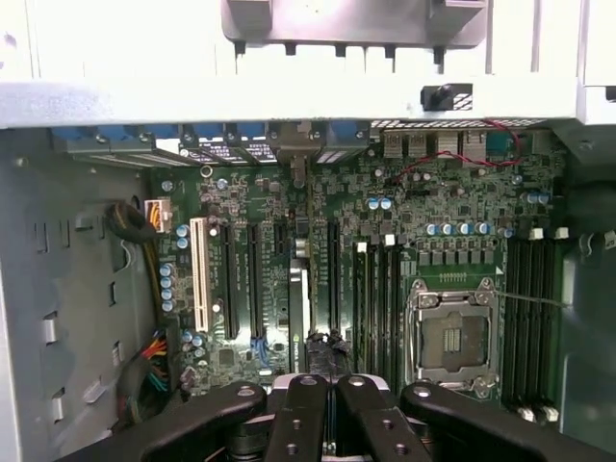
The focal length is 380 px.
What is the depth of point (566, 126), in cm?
23.1
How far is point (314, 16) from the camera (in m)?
0.292
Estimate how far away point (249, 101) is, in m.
0.137
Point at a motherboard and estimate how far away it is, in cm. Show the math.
Pixel: (332, 269)
Opposite edges: (161, 265), (507, 265)
Apparent size = 507 − 161 = 346 px
Actual size ≈ 27.3 cm
Distance = focal length × actual size / apparent size = 380 × 27.3 / 346 = 30.0 cm
